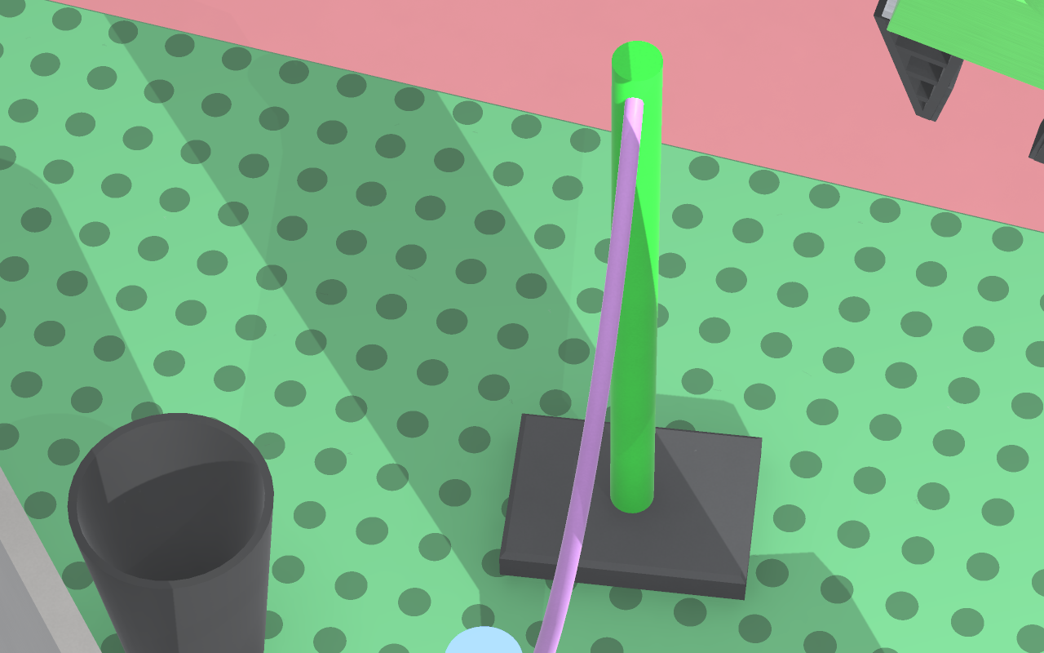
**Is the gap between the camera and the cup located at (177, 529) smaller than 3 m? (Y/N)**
Y

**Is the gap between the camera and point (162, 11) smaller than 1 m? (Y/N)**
N

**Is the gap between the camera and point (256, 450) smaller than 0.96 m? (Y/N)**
N

